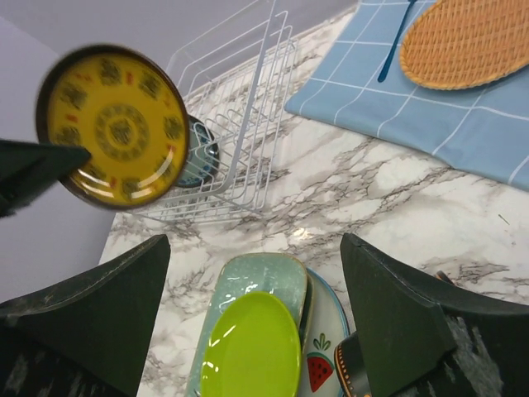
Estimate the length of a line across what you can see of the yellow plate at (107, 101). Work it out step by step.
Actual span ≈ 14.8 cm
Edge pixels: (73, 52), (155, 199)
Span in pixels = √((155 - 73)² + (199 - 52)²) = 168 px
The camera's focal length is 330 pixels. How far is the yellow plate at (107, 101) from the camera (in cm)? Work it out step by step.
Depth = focal length × actual span / span in pixels = 330 × 14.8 / 168 = 29.1 cm
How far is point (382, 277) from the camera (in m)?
0.095
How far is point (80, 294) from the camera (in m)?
0.082
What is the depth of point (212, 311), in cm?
40.9
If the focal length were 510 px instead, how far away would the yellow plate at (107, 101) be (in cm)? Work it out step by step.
Depth = focal length × actual span / span in pixels = 510 × 14.8 / 168 = 44.9 cm
